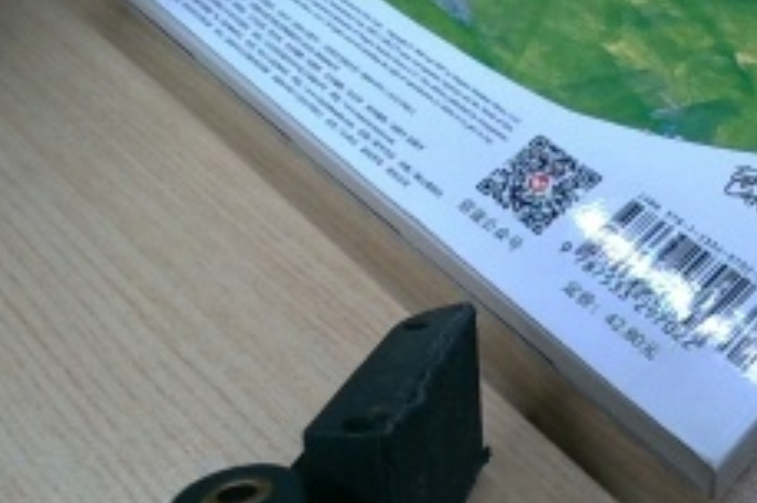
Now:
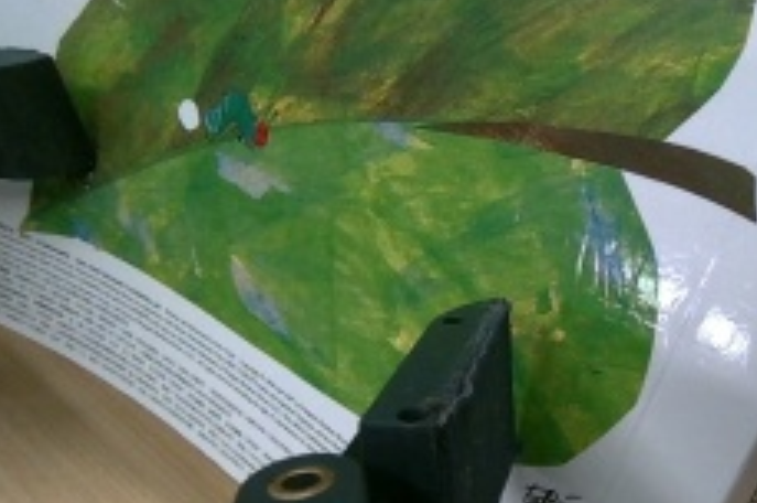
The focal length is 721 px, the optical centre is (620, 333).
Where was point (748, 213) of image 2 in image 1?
moved
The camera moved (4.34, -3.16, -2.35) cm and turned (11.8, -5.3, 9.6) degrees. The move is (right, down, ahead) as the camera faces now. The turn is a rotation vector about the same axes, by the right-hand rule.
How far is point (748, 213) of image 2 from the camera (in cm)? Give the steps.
Same point in image 1: it moved, so can't triangulate
Estimated depth: about 8.2 cm
